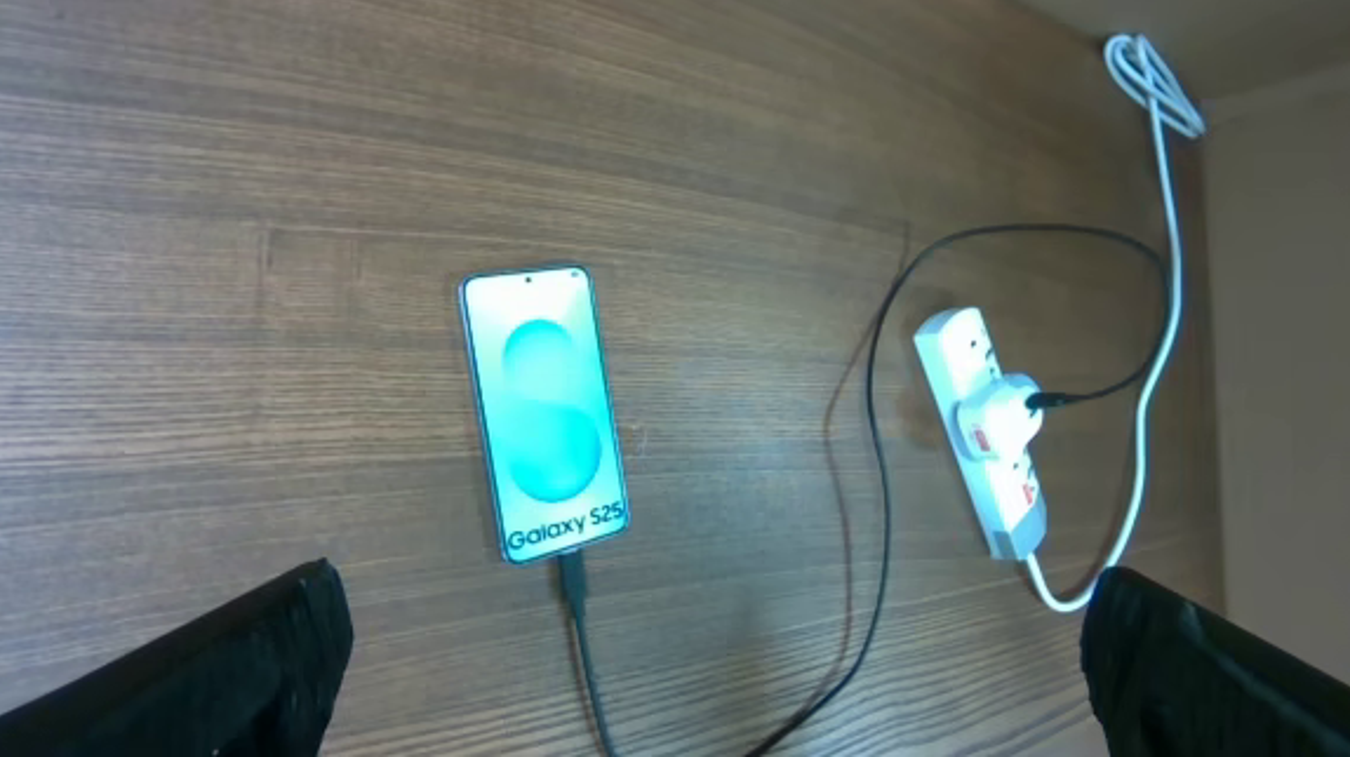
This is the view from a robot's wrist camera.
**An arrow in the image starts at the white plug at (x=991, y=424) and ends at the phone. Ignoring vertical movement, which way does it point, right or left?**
Left

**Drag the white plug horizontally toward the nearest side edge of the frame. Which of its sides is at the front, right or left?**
Right

